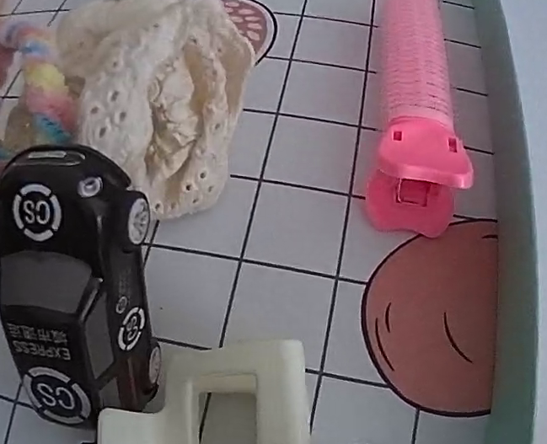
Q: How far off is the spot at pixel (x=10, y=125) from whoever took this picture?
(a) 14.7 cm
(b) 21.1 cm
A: a
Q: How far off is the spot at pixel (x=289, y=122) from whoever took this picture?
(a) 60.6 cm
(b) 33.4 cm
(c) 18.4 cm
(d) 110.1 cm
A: c
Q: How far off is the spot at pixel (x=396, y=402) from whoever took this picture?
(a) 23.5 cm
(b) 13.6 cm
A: b
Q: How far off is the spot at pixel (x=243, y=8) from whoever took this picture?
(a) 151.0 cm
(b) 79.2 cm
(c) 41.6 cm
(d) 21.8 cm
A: d
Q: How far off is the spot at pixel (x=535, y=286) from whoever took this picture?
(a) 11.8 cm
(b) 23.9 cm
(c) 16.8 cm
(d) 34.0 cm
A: a
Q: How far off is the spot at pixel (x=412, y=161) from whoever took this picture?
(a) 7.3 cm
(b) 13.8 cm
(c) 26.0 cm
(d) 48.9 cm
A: b
